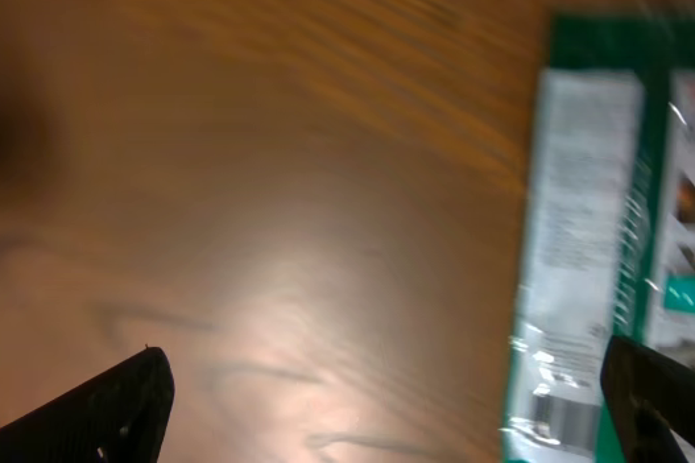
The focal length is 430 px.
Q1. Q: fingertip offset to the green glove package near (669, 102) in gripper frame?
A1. Right 17 centimetres, up 3 centimetres, forward 18 centimetres

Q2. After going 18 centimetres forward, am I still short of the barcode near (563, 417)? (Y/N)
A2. N

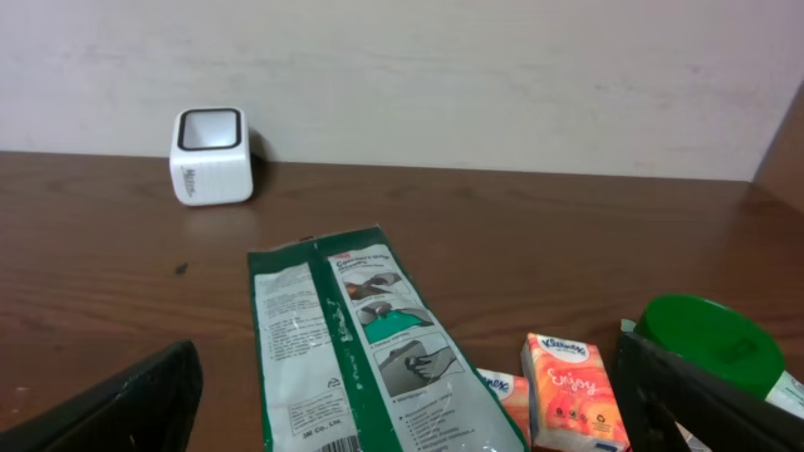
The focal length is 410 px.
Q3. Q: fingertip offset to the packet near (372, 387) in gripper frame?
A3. Left 2 centimetres, down 13 centimetres, forward 12 centimetres

